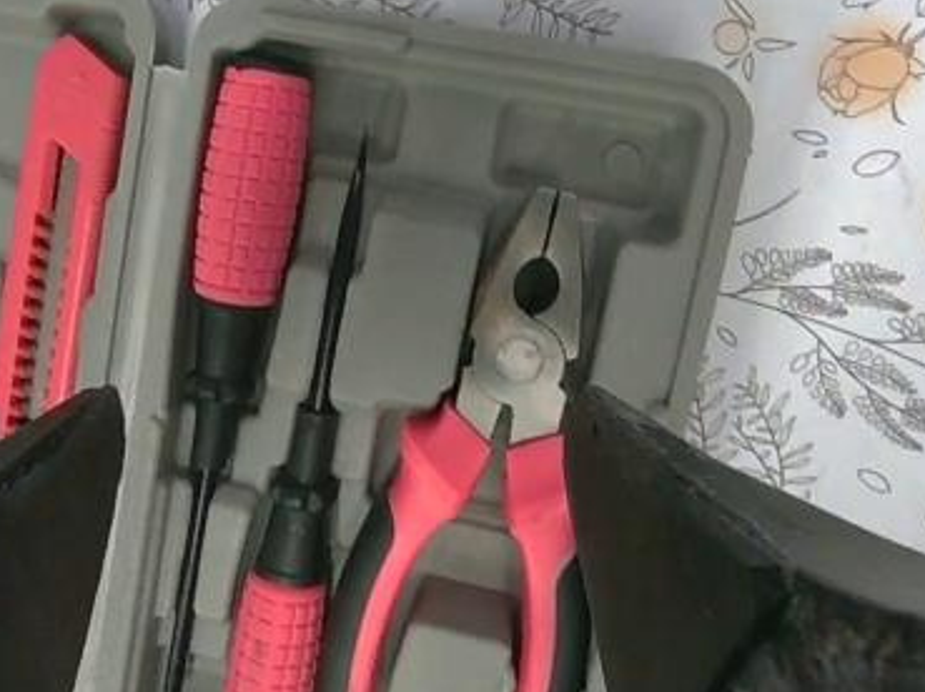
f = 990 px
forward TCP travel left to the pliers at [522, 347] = 47 millimetres.
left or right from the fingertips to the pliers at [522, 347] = Right.
